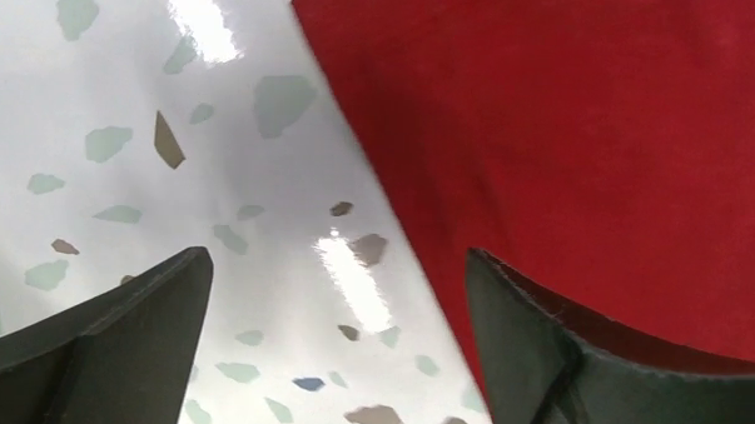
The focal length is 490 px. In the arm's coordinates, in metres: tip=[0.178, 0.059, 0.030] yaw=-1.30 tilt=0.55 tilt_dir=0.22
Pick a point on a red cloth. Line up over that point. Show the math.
Red cloth: at (539, 69)
Spot straight below the gripper: (335, 233)
Error right in the image ≈ 0.064 m
Error up in the image ≈ 0.056 m
Image right, in the arm's axes = (cos(yaw), sin(yaw)) = (cos(-1.30), sin(-1.30)) = (0.267, -0.964)
Image up, in the arm's axes = (-sin(yaw), cos(yaw)) = (0.964, 0.267)
Move = error right × image right + error up × image up = 0.064 × (0.267, -0.964) + 0.056 × (0.964, 0.267) = (0.071, -0.047) m
Goal = tip + move = (0.178, 0.059) + (0.071, -0.047) = (0.249, 0.012) m
Distance to move = √(0.071² + (-0.047)²) = 0.085 m
Lined up before moving (within 0.02 m)? 0.085 ≥ 0.02, so no
